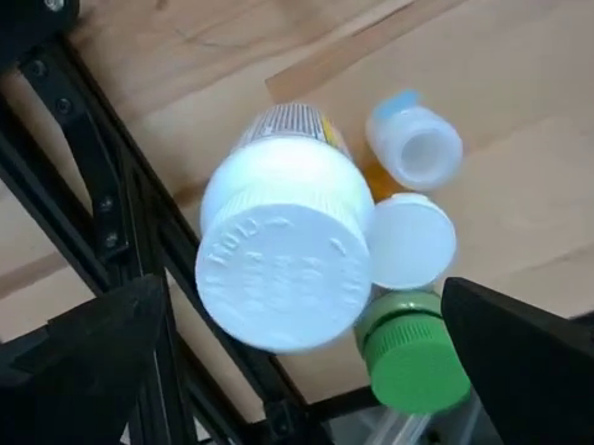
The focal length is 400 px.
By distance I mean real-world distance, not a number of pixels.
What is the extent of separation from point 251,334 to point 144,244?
0.082 metres

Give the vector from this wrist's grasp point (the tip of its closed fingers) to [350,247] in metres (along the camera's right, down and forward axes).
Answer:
(0.014, -0.012, 0.024)

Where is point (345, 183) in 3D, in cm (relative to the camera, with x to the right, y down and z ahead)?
(1.7, -1.4, 14.5)

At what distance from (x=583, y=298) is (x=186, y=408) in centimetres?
26.4

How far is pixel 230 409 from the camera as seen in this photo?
31.3 centimetres

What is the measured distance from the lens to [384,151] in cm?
17.8

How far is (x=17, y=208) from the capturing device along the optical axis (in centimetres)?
24.6

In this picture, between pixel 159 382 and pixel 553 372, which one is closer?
pixel 553 372

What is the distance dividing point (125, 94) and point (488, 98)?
0.655 ft

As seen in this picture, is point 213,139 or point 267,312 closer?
point 267,312

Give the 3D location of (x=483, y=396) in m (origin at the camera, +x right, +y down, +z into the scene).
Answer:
(0.042, 0.039, 0.092)

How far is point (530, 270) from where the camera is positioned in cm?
26.8

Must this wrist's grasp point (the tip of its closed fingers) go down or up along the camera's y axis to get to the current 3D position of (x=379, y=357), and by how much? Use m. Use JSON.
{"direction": "down", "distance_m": 0.049}

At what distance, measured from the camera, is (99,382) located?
7.1 cm

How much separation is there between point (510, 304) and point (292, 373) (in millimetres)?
241

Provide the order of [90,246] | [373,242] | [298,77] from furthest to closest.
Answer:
1. [90,246]
2. [298,77]
3. [373,242]

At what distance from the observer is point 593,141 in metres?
0.232

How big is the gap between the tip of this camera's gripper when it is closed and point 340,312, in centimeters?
4.0

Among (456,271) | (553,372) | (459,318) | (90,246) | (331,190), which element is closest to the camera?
(553,372)

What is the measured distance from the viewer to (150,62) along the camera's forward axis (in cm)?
21.3

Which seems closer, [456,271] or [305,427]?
[456,271]

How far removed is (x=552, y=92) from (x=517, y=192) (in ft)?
0.188

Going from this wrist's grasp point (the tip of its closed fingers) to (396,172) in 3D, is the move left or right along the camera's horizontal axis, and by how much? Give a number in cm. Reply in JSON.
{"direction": "right", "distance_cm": 3.8}

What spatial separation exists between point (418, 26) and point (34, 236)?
26.5 cm

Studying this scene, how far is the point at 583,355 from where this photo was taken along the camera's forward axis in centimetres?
6.7

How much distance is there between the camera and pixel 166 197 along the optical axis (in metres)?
0.242

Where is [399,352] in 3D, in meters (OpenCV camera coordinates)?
(0.051, 0.066, 0.203)
